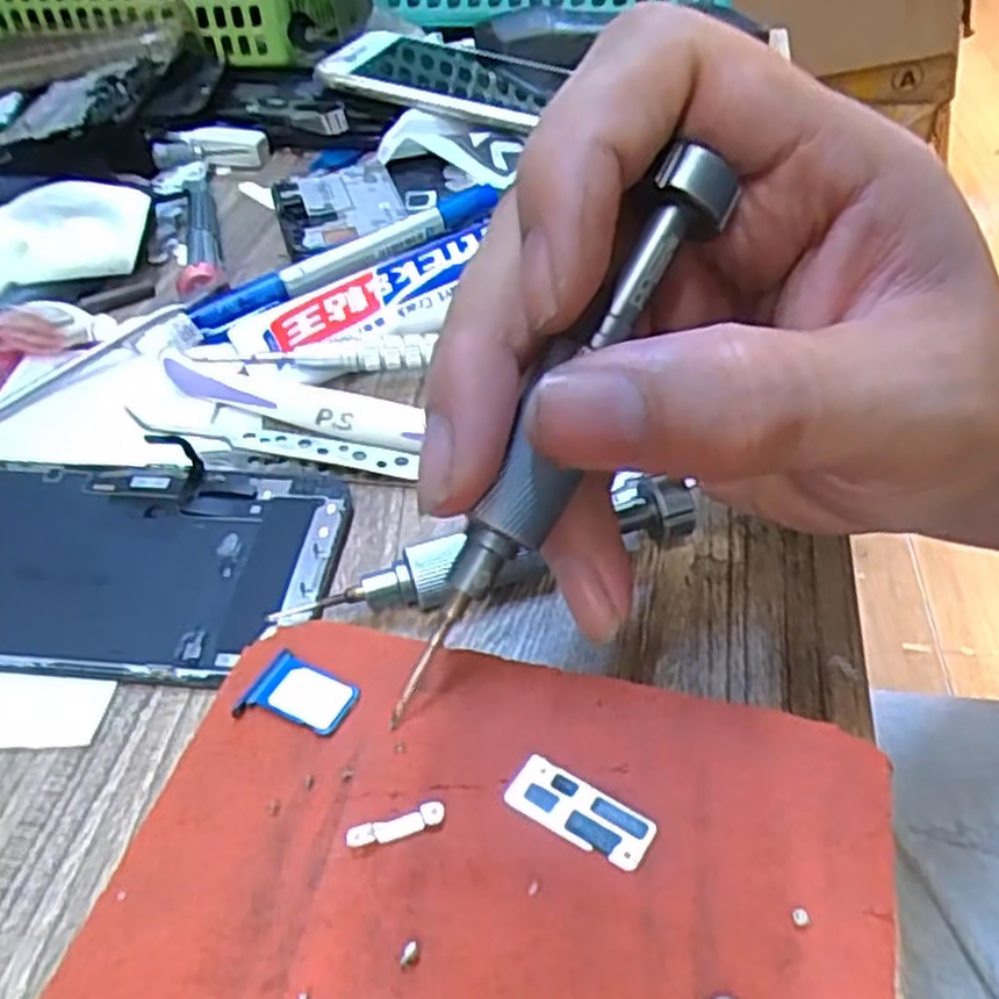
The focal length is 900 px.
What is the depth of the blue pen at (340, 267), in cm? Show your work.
Edges: (193, 324), (499, 193)
Actual span parallel to the image plane ~ 12.3 cm
Apparent span = sqrt((499 - 193)**2 + (324 - 193)**2) = 333 px
Distance from the camera = focal length * actual span / apparent span = 900 * 12.3 / 333 = 33.2 cm
